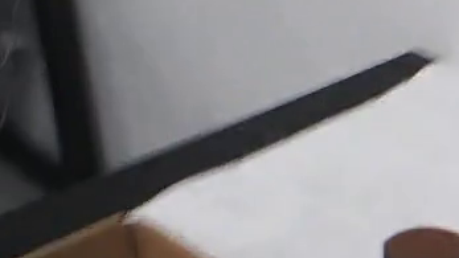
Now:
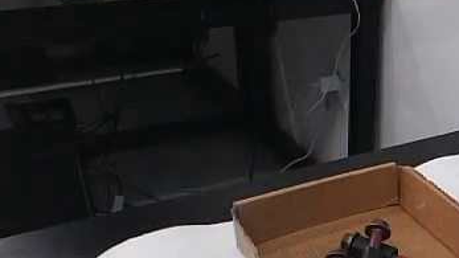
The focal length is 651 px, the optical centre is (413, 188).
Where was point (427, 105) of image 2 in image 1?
[150, 68]
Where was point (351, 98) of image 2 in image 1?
[46, 64]
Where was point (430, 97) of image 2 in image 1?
[151, 59]
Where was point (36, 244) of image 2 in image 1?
out of view
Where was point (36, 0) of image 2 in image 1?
out of view
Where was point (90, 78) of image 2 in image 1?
out of view
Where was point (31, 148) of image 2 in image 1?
out of view
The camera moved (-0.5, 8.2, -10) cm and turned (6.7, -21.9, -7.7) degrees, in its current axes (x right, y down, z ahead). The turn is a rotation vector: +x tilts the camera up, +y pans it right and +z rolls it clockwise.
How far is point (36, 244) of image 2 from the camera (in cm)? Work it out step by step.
Match in image 1: out of view, so can't triangulate
Depth ≈ 52.2 cm
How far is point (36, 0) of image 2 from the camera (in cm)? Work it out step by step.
Match in image 1: out of view, so can't triangulate
Depth ≈ 111.6 cm
